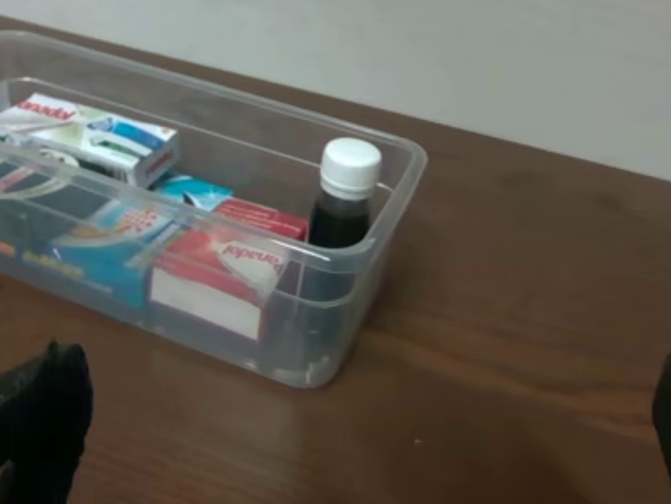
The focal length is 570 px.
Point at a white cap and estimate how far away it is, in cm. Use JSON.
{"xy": [351, 157], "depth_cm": 28.2}
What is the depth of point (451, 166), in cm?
53.8
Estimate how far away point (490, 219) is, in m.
0.47
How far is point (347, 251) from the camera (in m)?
0.25
